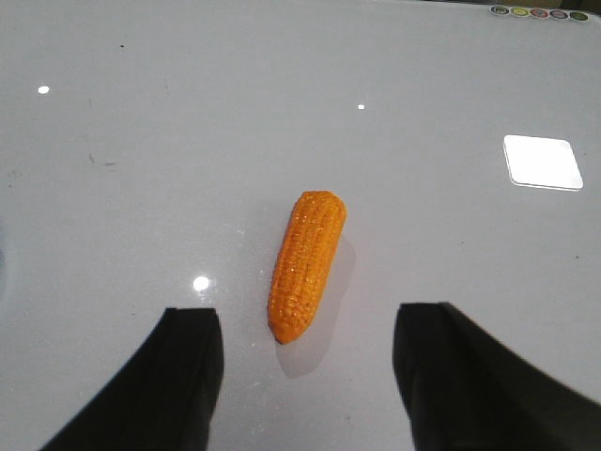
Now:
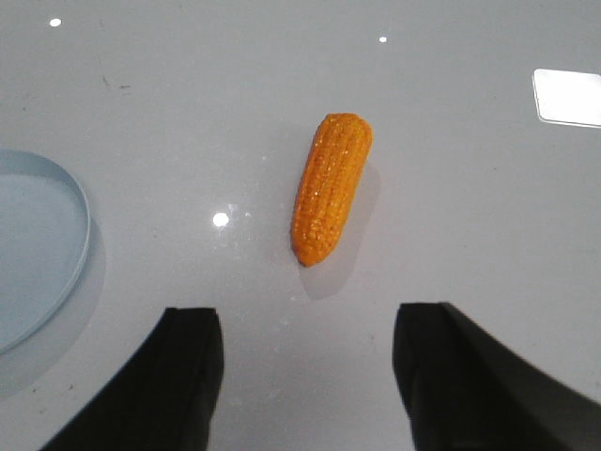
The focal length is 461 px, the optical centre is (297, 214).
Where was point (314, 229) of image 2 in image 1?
[290, 306]
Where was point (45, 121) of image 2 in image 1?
[29, 199]
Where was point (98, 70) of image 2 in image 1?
[84, 150]
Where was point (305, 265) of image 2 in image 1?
[282, 342]
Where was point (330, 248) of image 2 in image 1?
[306, 324]
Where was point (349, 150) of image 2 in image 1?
[324, 227]
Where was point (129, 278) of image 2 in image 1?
[104, 358]
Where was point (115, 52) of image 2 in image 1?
[102, 132]
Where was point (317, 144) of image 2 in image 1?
[294, 220]
